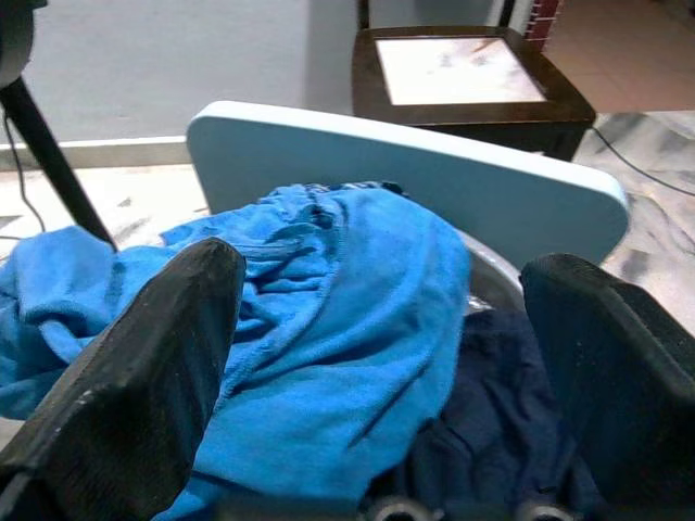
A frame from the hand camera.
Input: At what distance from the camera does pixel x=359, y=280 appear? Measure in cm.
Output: 24.1 centimetres
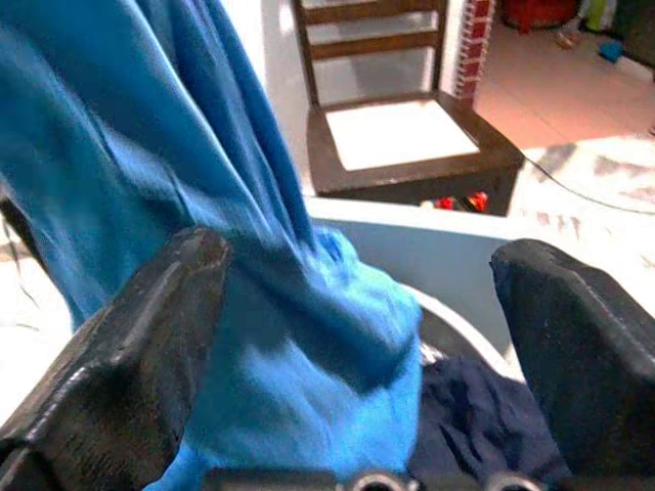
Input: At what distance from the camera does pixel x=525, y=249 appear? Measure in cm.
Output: 9.0 centimetres
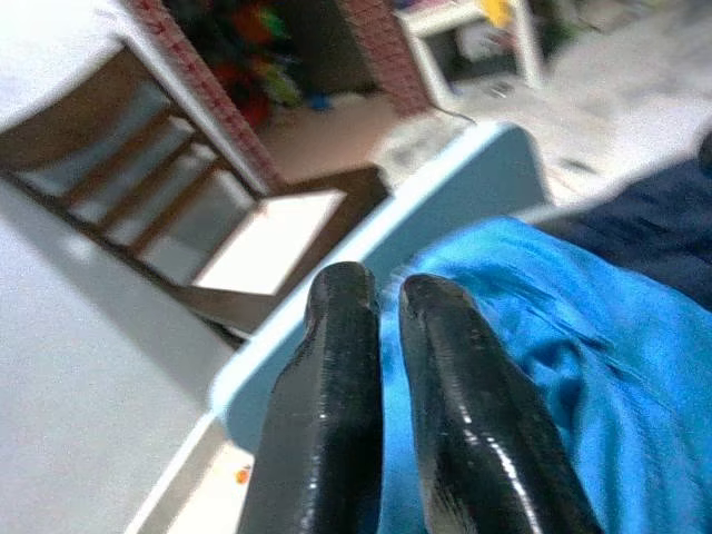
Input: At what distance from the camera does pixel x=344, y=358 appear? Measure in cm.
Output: 6.5 centimetres
